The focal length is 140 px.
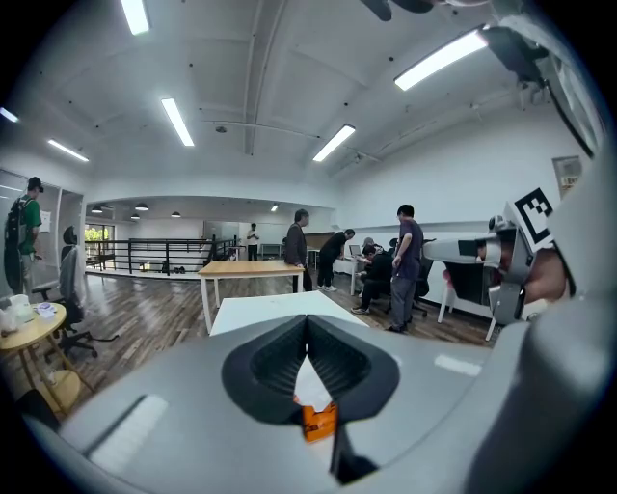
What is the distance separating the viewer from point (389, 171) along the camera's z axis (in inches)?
97.91

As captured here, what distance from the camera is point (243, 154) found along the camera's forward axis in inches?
118.64

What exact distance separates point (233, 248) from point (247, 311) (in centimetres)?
405.1

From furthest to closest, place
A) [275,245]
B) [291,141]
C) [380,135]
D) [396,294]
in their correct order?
1. [275,245]
2. [291,141]
3. [380,135]
4. [396,294]

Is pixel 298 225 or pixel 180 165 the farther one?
pixel 180 165

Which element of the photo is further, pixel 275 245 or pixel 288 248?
pixel 275 245

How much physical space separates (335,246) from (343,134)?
1899mm

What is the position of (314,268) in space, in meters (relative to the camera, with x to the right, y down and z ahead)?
(0.362, 0.732, 4.701)

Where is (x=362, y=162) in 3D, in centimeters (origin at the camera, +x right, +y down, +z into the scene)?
(138.6, -199.7, 303.4)

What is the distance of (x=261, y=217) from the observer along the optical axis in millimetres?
4628

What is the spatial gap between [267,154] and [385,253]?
3351mm

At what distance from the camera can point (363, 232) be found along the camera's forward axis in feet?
10.924

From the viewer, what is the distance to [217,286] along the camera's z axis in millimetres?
1837

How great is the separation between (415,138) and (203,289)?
376.0cm

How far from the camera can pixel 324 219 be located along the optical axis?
4738 millimetres

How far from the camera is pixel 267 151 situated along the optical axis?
3.050 meters

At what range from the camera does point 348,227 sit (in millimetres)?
3728
